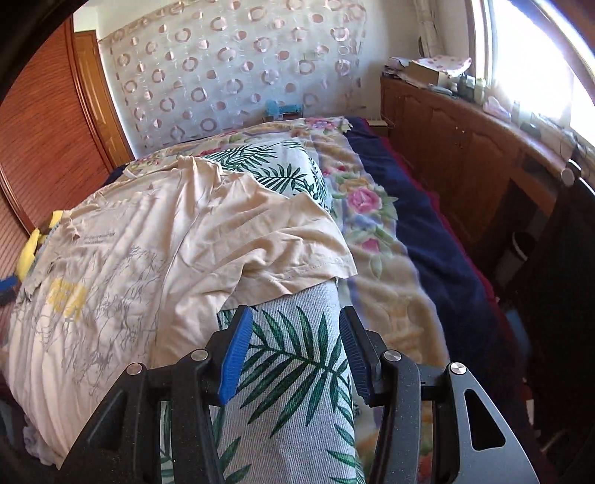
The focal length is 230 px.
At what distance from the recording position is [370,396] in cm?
6.2

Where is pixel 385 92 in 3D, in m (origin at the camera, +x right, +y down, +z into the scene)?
(0.742, -1.351, 1.464)

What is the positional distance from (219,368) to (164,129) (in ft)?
7.36

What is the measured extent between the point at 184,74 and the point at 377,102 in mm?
1662

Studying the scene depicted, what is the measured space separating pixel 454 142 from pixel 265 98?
1441 mm

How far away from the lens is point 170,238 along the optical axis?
0.21 metres

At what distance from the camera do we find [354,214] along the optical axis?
1.867ft

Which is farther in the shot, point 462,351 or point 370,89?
point 370,89

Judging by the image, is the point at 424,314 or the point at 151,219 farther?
the point at 424,314

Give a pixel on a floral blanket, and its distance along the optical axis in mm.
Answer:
[376, 238], 513 mm

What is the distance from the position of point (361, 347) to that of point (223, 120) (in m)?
2.05

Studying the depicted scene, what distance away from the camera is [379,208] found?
0.58m

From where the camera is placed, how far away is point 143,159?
3.485 feet

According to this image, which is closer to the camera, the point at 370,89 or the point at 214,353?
the point at 214,353

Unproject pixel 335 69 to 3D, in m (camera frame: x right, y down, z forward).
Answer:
(0.311, -1.479, 1.382)

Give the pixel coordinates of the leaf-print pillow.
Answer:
(298,357)

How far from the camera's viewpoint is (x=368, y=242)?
51.0 cm

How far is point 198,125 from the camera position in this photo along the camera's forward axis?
163.3 centimetres

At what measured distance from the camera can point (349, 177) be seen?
2.240 feet
